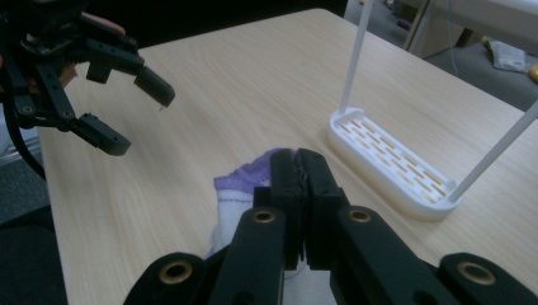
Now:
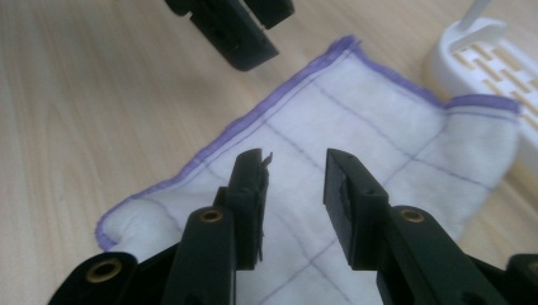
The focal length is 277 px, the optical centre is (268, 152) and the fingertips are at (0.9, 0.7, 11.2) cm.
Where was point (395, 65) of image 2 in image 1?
[312, 133]
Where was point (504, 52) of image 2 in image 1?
[366, 124]
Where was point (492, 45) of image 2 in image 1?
[360, 120]
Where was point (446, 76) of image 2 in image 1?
[337, 139]
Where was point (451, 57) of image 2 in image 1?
[338, 128]
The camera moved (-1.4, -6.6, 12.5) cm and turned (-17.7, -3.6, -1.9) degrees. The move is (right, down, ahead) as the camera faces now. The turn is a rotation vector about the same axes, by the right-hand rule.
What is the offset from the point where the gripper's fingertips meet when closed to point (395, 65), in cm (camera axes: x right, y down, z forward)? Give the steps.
In image 1: (312, 133)
Lens distortion: small
Corrected for the turn = (312, 133) rotated by (17.7, 3.6, 1.9) degrees = (336, 43)
Shift in x = 336 - 395 = -59 px
Pixels from centre = 336 - 268 = 68 px
Depth = (focal length * move right - pixels from centre * move ahead) / shift = (277 * (-1.4) - 68 * 12.5) / (-59) = (-387.8 - 850) / (-59) = -1237.8 / (-59) = 21.0 cm
Right of the camera = (x - centre x) * depth / focal length = (395 - 268) * 21.0 / 277 = 9.6 cm
Down from the camera = (y - centre y) * depth / focal length = (65 - 152) * 21.0 / 277 = -6.6 cm
From the fingertips = (right, down, depth) - fingertips = (9.6, -6.6, 21.0) - (0.9, 0.7, 11.2) = (8.7, -7.3, 9.8) cm
Between the fingers? no
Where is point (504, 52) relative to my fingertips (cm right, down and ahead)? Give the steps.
In image 1: (366, 124)
Lens distortion: small
Corrected for the turn = (366, 124) rotated by (17.7, 3.6, 1.9) degrees = (398, 34)
Shift in x = 398 - 504 = -106 px
Pixels from centre = 398 - 268 = 130 px
Depth = (focal length * move right - pixels from centre * move ahead) / shift = (277 * (-1.4) - 130 * 12.5) / (-106) = (-387.8 - 1625) / (-106) = -2012.8 / (-106) = 19.0 cm
Right of the camera ~ 16.4 cm
Down from the camera ~ -6.9 cm
From the fingertips = (right, down, depth) - fingertips = (16.4, -6.9, 19.0) - (0.9, 0.7, 11.2) = (15.5, -7.6, 7.8) cm
Between the fingers? no
